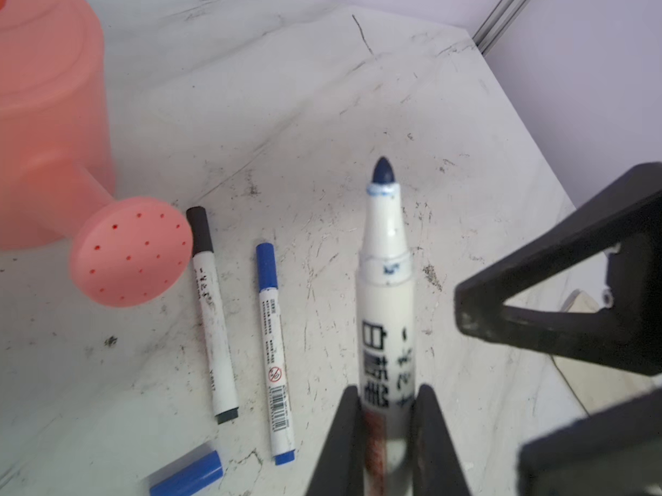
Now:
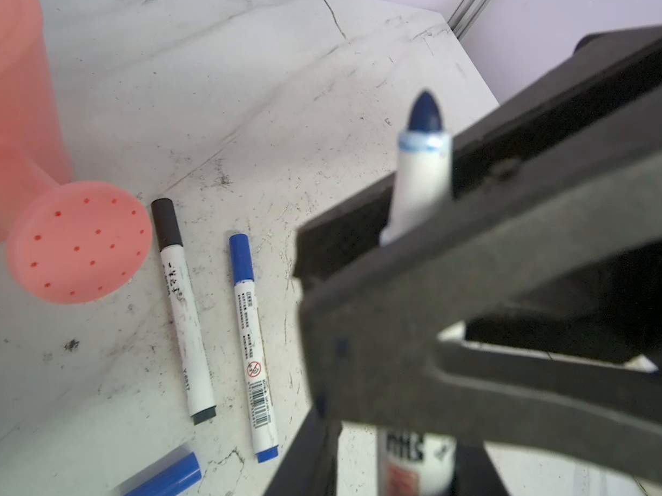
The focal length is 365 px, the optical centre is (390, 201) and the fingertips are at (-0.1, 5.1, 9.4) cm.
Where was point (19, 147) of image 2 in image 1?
[76, 159]
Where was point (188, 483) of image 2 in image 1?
[211, 479]
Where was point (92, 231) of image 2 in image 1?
[141, 243]
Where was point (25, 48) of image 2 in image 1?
[89, 72]
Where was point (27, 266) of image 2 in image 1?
[86, 273]
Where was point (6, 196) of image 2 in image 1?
[65, 205]
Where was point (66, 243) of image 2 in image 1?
[120, 253]
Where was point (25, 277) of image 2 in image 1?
[83, 282]
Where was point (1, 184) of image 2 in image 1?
[61, 193]
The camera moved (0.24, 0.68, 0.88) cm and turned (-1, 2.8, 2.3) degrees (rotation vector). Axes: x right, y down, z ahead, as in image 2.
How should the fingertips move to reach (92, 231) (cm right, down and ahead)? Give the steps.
In image 1: (141, 243)
Lens distortion: small
Without the rotation = (141, 243) rotated by (1, -2.8, -2.3) degrees = (116, 249)
Shift in x = 116 - 92 = 24 px
Pixels from centre = 116 - 390 = -274 px
Depth = (focal length * move right - pixels from centre * move ahead) / shift = (365 * 0.24 - (-274) * 0.88) / 24 = (87.6 - (-241.12)) / 24 = 328.72 / 24 = 13.7 cm
Right of the camera = (x - centre x) * depth / focal length = (92 - 390) * 13.7 / 365 = -11.2 cm
Down from the camera = (y - centre y) * depth / focal length = (231 - 201) * 13.7 / 365 = 1.1 cm
Offset = (right, down, depth) - fingertips = (-11.2, 1.1, 13.7) - (-0.1, 5.1, 9.4) = (-11.1, -4.0, 4.3) cm
Would closing now pinch that exact spot? no
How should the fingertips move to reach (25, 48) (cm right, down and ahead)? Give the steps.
In image 1: (89, 72)
Lens distortion: small
Without the rotation = (89, 72) rotated by (1, -2.8, -2.3) degrees = (50, 72)
Shift in x = 50 - 25 = 25 px
Pixels from centre = 50 - 390 = -340 px
Depth = (focal length * move right - pixels from centre * move ahead) / shift = (365 * 0.24 - (-340) * 0.88) / 25 = (87.6 - (-299.2)) / 25 = 386.8 / 25 = 15.5 cm
Right of the camera: about -15.5 cm
Down from the camera: about -6.1 cm
Offset = (right, down, depth) - fingertips = (-15.5, -6.1, 15.5) - (-0.1, 5.1, 9.4) = (-15.4, -11.2, 6.1) cm
Would closing now pinch that exact spot? no
